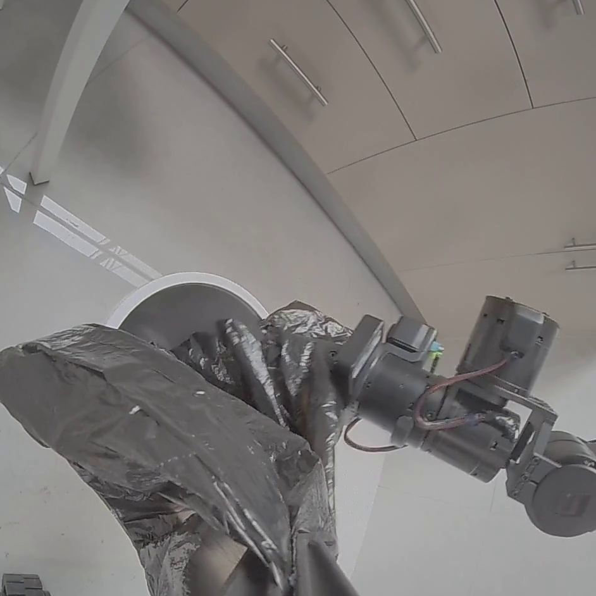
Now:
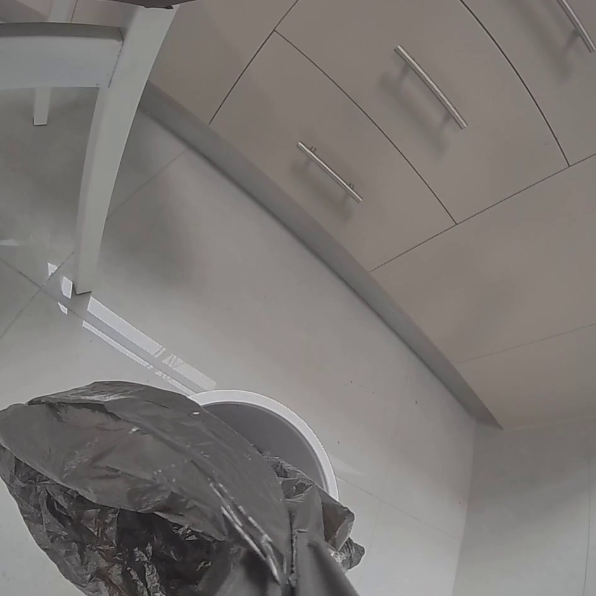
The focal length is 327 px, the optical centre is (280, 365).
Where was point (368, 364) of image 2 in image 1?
[316, 263]
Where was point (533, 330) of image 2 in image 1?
[474, 250]
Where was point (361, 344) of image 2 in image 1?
[311, 244]
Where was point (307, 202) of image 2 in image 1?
[271, 100]
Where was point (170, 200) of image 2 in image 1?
[129, 87]
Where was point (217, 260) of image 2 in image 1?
[175, 152]
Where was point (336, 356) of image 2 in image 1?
[286, 253]
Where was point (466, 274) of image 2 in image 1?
[418, 189]
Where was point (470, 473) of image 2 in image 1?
hidden
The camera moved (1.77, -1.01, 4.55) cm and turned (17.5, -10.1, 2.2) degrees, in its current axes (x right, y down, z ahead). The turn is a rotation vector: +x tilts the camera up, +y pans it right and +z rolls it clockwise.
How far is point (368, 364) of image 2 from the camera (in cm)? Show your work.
In image 1: (316, 263)
Lens distortion: small
Corrected for the turn = (316, 263) rotated by (-17.5, 10.1, -2.2) degrees = (371, 362)
Disparity in x = 371 - 368 = 3 px, too small to triangulate
Depth by eye ~ 80.7 cm
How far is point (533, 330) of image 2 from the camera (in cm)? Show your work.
In image 1: (474, 250)
Lens distortion: too large to triangulate
Depth by eye ~ 63.9 cm
